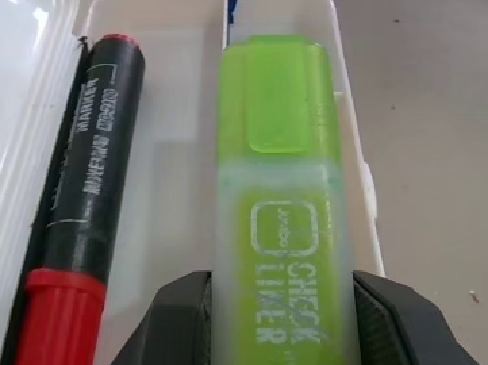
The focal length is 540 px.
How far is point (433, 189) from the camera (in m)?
0.16
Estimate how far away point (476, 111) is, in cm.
18.2
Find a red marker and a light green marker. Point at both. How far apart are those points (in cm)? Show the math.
Red marker: pixel (84, 291), depth ≈ 12.4 cm
Light green marker: pixel (277, 277), depth ≈ 8.8 cm
Difference across the image ≈ 4.3 cm
Depth difference = 12.4 - 8.8 = 3.6 cm
Total distance = √(difference across the image² + depth difference²) = √(4.3² + 3.6²) = 5.6 cm
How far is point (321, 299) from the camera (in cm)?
8.6
